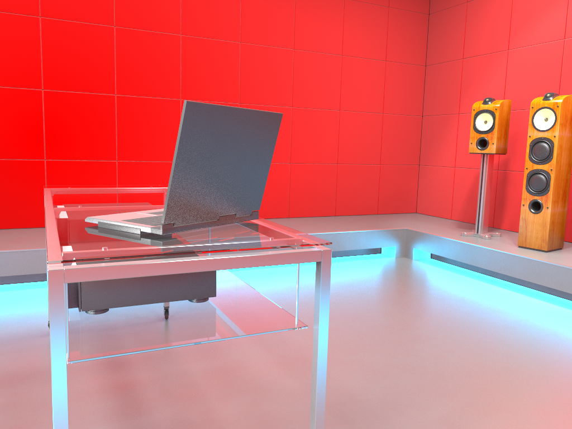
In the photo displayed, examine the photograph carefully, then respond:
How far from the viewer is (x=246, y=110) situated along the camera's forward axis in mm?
1132

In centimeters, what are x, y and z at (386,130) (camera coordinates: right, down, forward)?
(99, -83, 491)

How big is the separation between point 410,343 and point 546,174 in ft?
5.60

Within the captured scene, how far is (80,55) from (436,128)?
327 centimetres

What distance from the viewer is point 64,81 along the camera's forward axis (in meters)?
3.60

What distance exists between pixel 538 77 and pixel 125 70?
10.5ft

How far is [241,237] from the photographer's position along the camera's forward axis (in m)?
1.09

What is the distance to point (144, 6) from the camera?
3776 millimetres

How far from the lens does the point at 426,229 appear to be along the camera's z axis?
4136 mm

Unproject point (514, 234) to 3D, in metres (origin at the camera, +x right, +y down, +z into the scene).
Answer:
(1.85, 0.16, 4.01)

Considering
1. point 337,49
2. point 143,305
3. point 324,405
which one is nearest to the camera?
point 324,405

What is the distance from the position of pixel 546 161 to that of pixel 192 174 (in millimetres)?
2920

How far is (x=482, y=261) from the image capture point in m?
3.44

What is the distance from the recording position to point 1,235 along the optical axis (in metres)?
3.33

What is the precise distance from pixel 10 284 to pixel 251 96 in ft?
7.66

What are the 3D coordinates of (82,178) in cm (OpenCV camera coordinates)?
(-154, -27, 374)

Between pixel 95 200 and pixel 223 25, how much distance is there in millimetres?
2804

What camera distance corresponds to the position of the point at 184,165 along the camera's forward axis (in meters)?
1.03

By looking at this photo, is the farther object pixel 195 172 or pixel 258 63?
pixel 258 63

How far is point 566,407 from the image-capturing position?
177 centimetres

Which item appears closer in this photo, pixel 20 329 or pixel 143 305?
pixel 143 305

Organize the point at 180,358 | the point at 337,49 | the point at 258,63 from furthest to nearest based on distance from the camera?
the point at 337,49 > the point at 258,63 > the point at 180,358

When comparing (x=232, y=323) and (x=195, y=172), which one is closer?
(x=195, y=172)
